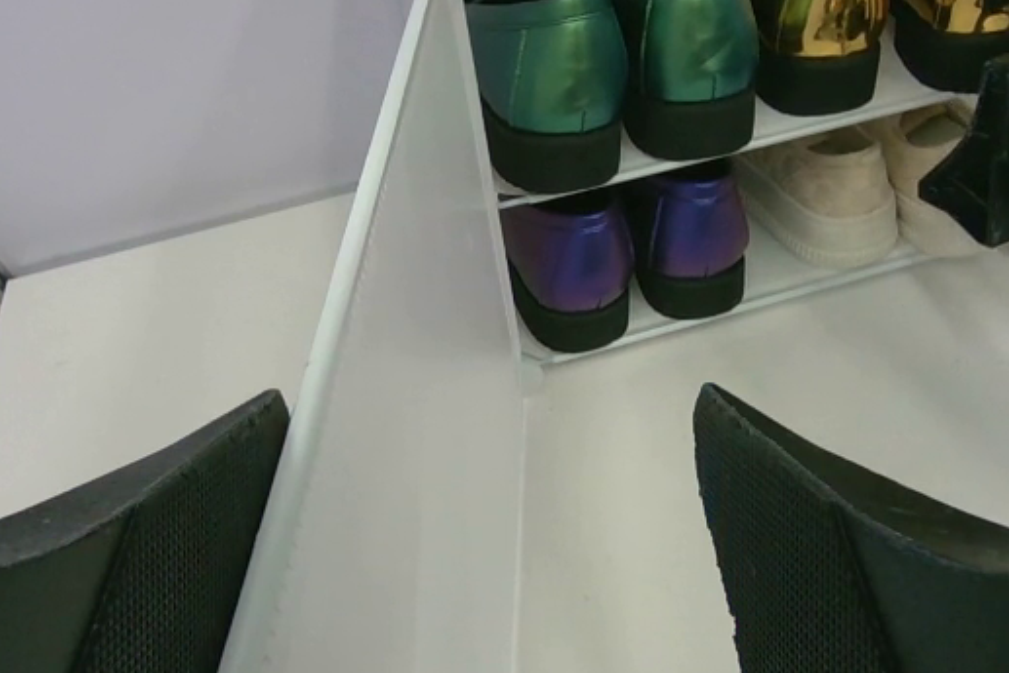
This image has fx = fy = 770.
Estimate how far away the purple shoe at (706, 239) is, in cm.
51.1
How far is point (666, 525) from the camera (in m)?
0.462
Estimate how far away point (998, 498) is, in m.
0.448
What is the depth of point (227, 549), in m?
0.113
